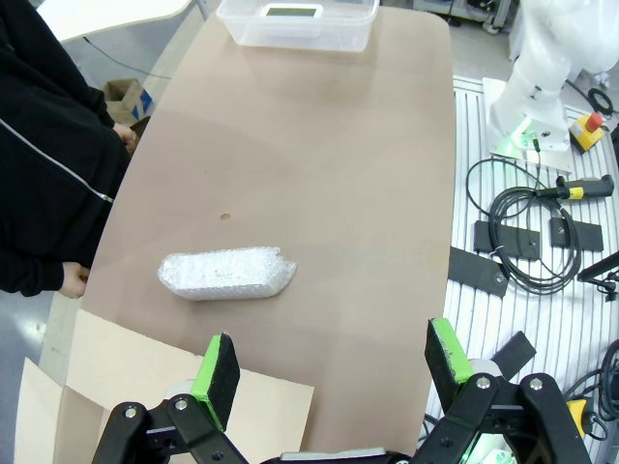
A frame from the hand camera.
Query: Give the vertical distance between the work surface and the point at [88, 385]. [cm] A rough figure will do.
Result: 11
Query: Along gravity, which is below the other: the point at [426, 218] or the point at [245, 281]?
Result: point at [426, 218]
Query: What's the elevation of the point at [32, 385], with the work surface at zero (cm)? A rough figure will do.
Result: 10
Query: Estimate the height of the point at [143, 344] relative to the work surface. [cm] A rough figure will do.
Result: 12
